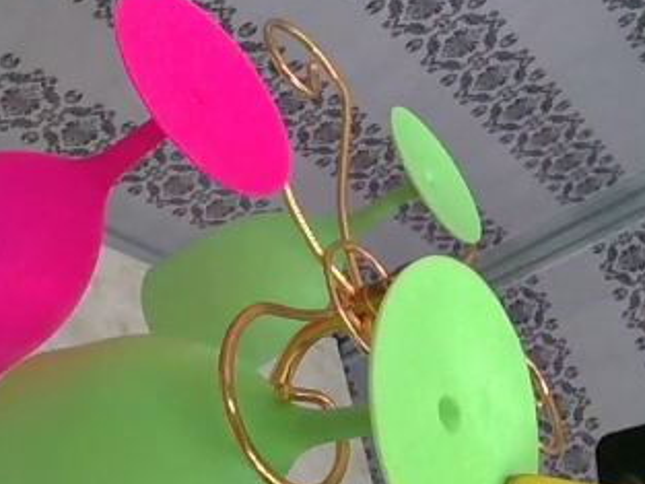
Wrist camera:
Q1. Check whether the distance from the camera to point (151, 425) is below 17 centimetres.
A1. no

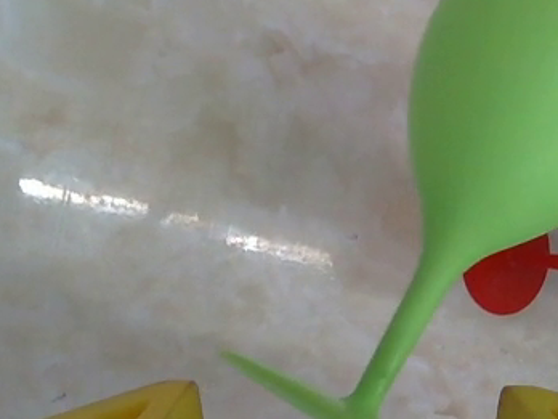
Q2. Check whether the distance from the camera to point (557, 122) is below 8 centimetres.
A2. no

